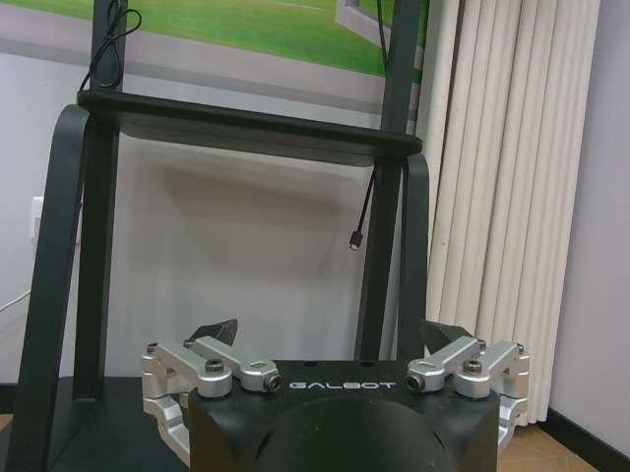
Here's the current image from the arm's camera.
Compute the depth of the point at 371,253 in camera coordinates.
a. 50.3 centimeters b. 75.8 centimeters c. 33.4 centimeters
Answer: b
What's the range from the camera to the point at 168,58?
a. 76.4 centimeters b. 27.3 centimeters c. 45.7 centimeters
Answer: a
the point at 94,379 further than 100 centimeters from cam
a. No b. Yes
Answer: a
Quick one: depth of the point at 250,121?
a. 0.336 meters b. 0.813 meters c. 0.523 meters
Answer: c
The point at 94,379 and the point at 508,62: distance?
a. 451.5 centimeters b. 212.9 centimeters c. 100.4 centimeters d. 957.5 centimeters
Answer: c
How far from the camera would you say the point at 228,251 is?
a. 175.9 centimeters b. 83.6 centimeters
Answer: b
